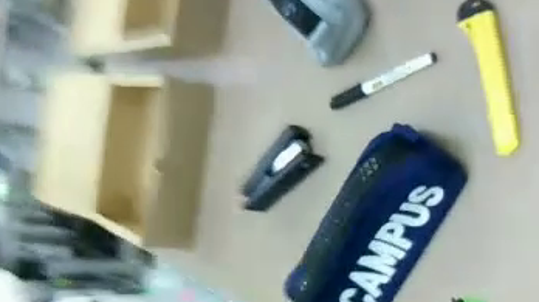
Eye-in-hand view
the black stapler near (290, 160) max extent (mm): 116
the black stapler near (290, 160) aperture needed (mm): 50
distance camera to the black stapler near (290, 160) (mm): 635
